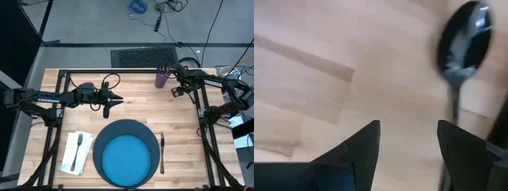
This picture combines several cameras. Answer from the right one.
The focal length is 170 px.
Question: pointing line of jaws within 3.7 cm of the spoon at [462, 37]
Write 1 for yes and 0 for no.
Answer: 0

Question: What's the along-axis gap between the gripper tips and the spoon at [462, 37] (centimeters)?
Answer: Roughly 2.9 cm.

